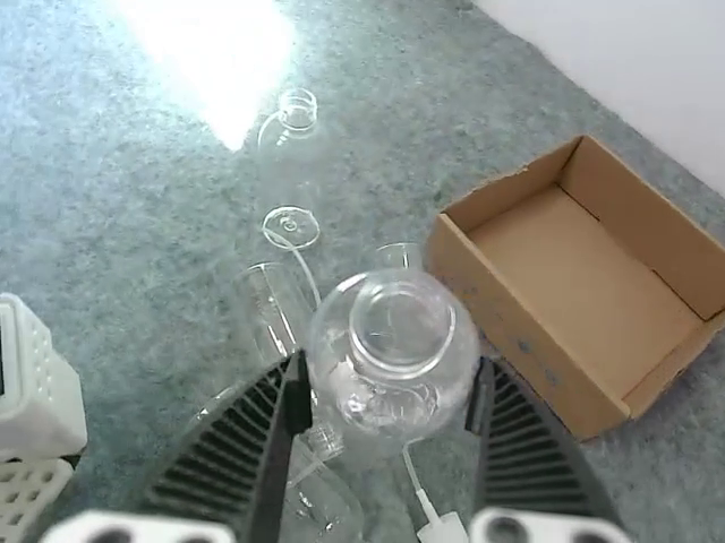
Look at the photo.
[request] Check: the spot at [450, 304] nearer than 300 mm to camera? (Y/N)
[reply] Y
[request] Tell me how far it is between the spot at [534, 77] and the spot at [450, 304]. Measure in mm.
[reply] 453
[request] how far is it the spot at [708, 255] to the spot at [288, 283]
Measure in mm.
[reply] 288
